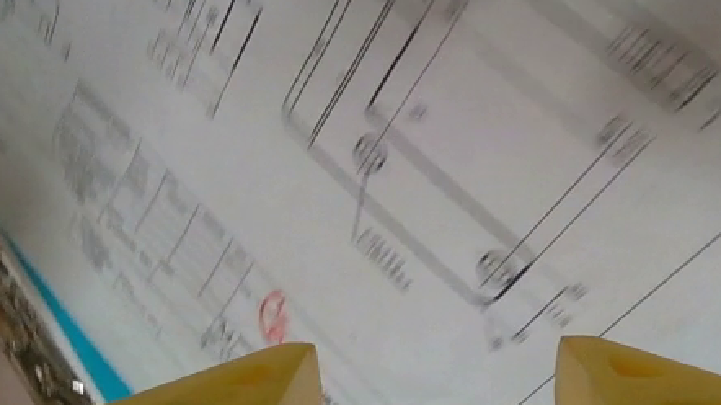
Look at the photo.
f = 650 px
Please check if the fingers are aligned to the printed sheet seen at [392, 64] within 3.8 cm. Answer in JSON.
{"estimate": true}
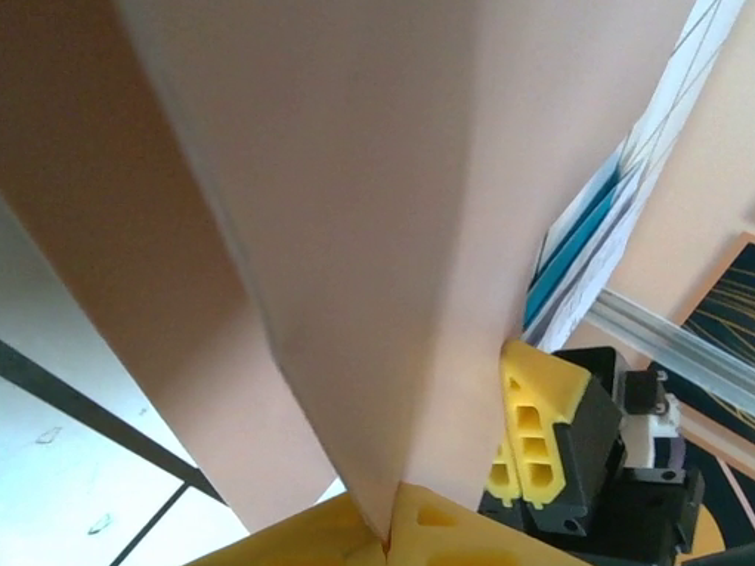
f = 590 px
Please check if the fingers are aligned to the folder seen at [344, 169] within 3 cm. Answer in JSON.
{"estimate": false}
